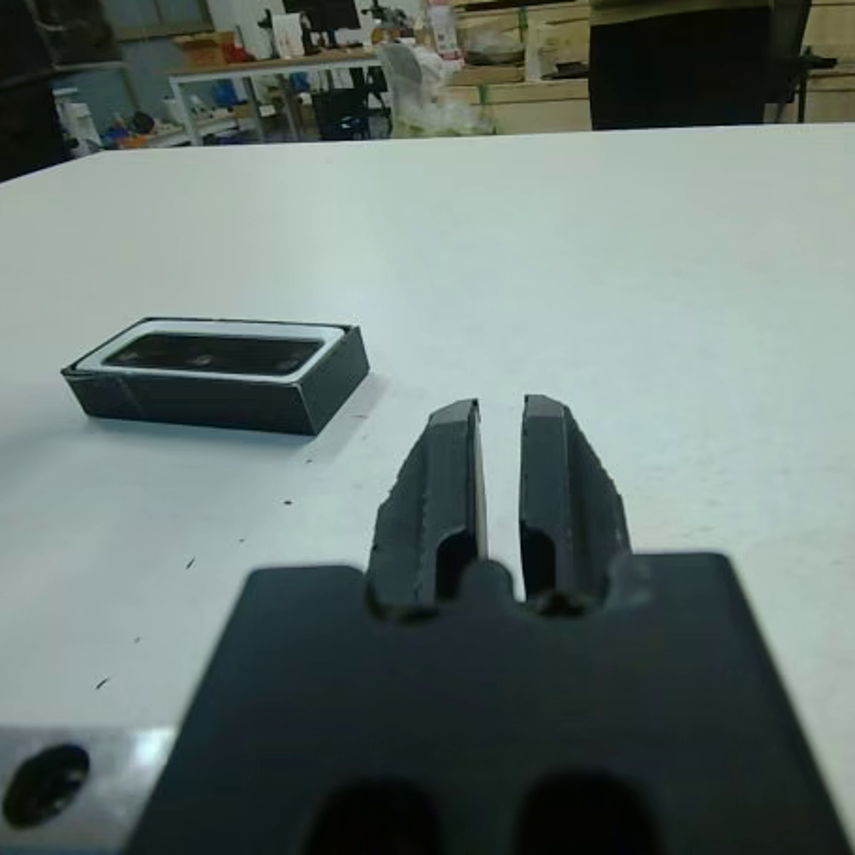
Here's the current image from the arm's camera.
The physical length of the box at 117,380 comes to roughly 11 cm.
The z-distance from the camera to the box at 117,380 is 22 cm.
